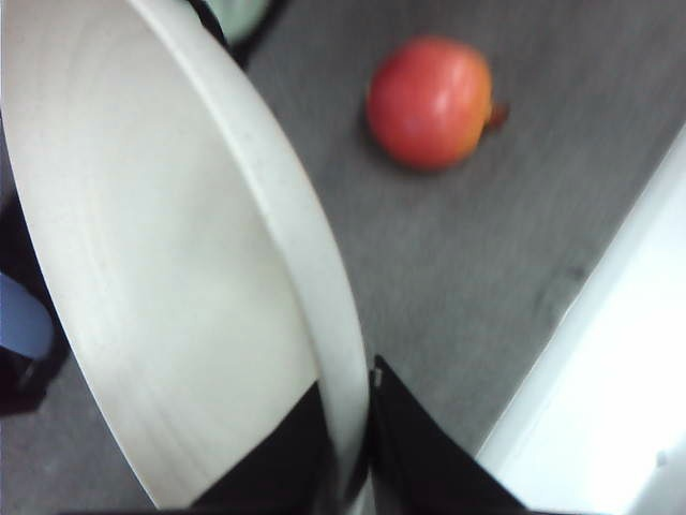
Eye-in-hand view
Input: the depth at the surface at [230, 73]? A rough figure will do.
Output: About 3 inches
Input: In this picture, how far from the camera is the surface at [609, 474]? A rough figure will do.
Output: About 11 inches
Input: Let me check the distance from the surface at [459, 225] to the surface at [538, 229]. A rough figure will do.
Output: About 2 inches
